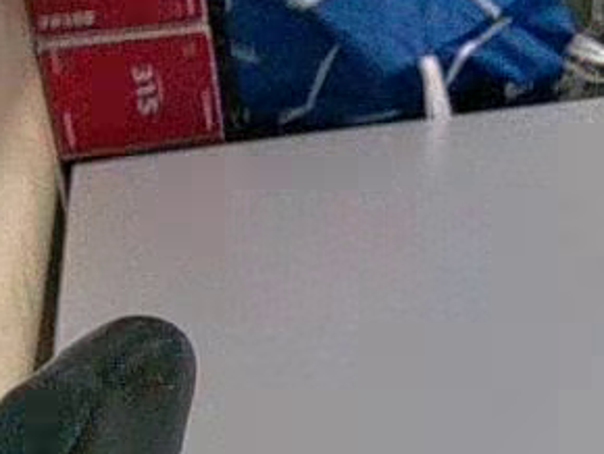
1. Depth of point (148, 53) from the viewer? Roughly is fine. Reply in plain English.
From the lens, point (148, 53) is about 786 millimetres away.
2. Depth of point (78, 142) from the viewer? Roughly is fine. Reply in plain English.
From the lens, point (78, 142) is about 789 millimetres away.
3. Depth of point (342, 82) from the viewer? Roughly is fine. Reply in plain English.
From the lens, point (342, 82) is about 816 millimetres away.
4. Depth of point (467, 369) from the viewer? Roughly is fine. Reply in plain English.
From the lens, point (467, 369) is about 383 millimetres away.
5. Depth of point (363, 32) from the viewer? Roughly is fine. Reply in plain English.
From the lens, point (363, 32) is about 797 millimetres away.
